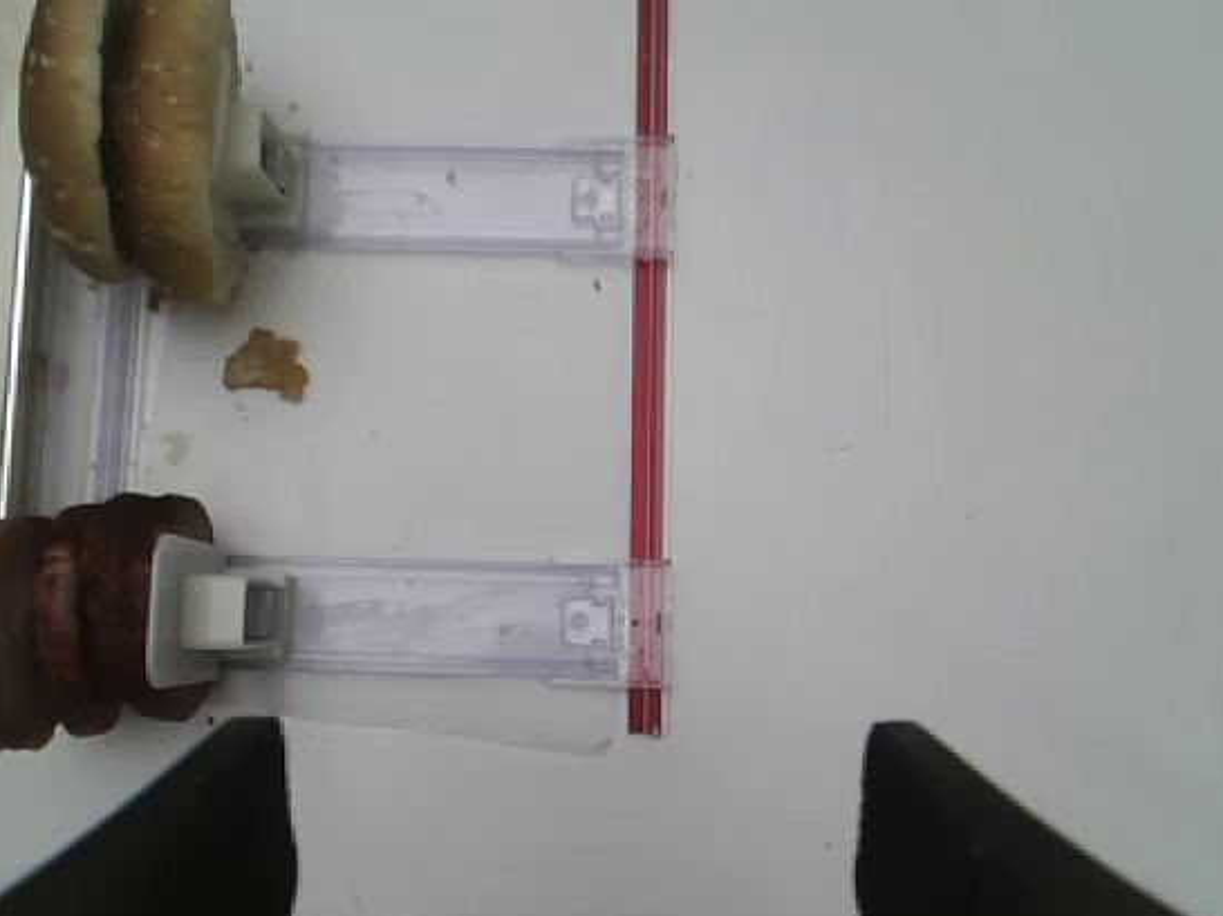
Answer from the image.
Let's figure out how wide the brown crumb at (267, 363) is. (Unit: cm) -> 2.4 centimeters wide.
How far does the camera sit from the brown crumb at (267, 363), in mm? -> Roughly 341 millimeters.
